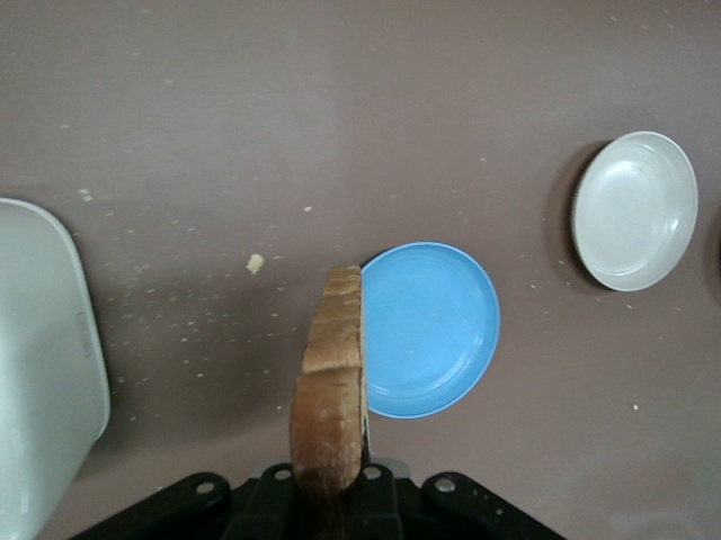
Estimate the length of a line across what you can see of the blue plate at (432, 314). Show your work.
True size ≈ 19.7 cm
Opposite edges: (427, 242), (437, 411)
Size in pixels = √((437 − 427)² + (411 − 242)²) = 169 px
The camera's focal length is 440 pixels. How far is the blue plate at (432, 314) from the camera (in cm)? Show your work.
Depth = focal length × true size ÷ size in pixels = 440 × 19.7 ÷ 169 = 51.3 cm
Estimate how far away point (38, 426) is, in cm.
26.6
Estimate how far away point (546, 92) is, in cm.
49.6
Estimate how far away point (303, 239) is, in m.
0.440
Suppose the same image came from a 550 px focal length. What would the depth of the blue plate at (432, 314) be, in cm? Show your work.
Depth = focal length × true size ÷ size in pixels = 550 × 19.7 ÷ 169 = 64.1 cm
